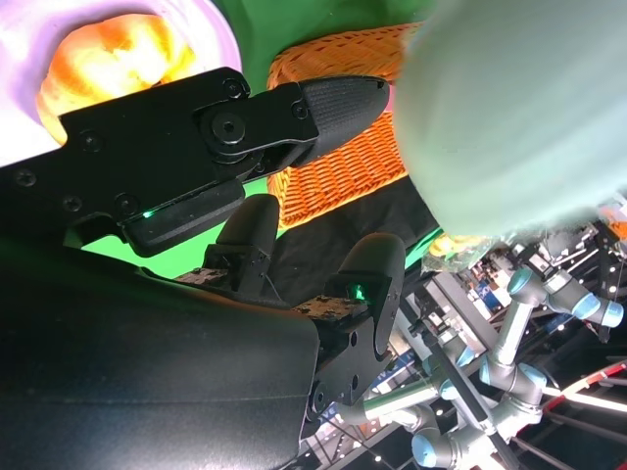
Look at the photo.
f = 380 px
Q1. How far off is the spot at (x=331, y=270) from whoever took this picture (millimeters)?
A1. 936 millimeters

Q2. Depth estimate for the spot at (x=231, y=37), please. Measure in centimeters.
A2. 26.4 centimeters

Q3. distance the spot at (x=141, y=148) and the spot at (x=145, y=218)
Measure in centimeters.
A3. 1.4 centimeters

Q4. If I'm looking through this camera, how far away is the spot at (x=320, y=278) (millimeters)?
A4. 931 millimeters

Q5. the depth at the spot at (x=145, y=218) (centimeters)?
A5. 7.4 centimeters

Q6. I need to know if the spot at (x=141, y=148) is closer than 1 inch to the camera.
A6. No

